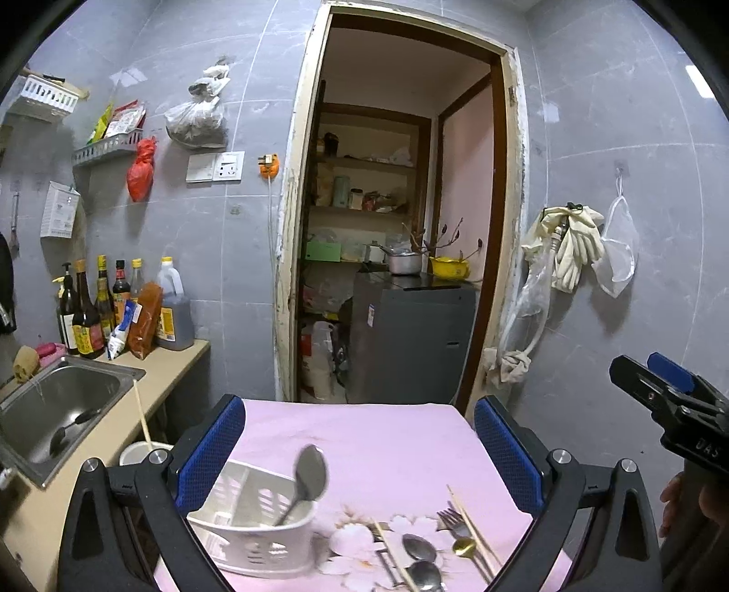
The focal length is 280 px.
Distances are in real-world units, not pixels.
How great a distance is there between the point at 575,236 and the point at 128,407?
114.6 cm

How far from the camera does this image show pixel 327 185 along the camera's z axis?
1.876m

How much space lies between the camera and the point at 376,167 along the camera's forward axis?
191.1 cm

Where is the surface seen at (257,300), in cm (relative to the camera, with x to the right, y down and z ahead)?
(-28.8, -4.7, 75.5)

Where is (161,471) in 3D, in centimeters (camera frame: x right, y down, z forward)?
(-5.7, 4.4, 5.6)

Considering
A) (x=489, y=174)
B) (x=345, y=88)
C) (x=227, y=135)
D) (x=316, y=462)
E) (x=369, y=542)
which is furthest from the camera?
(x=345, y=88)

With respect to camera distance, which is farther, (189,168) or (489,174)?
(489,174)

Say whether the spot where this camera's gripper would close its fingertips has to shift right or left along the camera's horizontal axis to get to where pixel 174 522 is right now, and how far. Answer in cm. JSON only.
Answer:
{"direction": "left", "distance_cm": 4.2}

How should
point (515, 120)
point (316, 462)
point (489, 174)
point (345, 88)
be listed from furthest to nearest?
point (345, 88)
point (489, 174)
point (515, 120)
point (316, 462)

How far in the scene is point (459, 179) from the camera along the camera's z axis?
58.26 inches

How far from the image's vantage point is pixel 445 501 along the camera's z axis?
1.064 ft

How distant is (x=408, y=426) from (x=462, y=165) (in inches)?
60.72

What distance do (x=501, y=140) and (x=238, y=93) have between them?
0.900 m

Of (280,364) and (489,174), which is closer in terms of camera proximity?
(280,364)

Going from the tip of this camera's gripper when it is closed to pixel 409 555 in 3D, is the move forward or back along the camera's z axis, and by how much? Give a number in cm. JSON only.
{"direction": "forward", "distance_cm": 10.3}

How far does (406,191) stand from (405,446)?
199.3cm

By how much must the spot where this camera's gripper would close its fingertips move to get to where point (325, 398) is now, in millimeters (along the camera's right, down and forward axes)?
(-239, 517, 1729)

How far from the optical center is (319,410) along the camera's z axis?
0.508 m

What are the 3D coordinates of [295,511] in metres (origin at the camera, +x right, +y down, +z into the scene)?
(-0.054, 0.162, 0.190)

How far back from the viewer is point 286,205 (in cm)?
70.4

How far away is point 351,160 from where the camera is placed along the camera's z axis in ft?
6.012

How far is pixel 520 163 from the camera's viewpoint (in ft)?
2.419

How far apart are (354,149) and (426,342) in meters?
1.551

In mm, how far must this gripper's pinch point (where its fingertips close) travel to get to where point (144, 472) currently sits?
99

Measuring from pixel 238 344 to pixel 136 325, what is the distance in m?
0.315

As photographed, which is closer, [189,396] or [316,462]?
[316,462]

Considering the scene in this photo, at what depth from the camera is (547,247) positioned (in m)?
0.675
